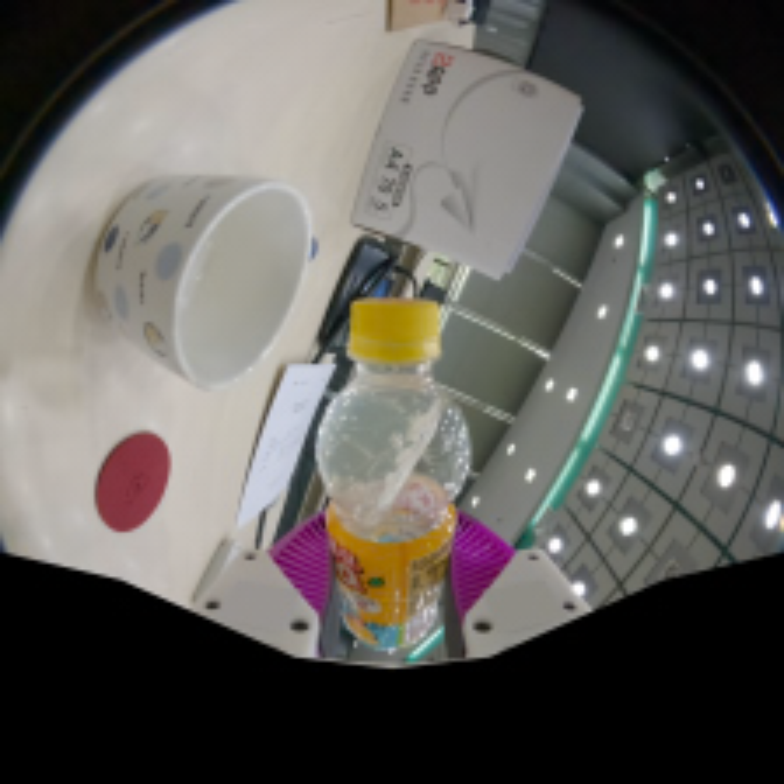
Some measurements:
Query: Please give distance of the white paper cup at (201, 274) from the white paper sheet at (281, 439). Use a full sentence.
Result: The white paper sheet at (281, 439) lies at a distance from the white paper cup at (201, 274) of about 36.7 centimeters.
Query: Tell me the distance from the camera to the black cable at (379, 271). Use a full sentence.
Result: The black cable at (379, 271) appears at a camera distance of 50.3 centimeters.
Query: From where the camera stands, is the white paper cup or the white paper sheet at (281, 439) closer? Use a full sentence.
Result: Out of the white paper cup and the white paper sheet at (281, 439), closest to the camera is the white paper cup.
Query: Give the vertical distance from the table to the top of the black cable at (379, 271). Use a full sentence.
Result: Measured up from the table, the highest point of the black cable at (379, 271) is at 4.6 centimeters.
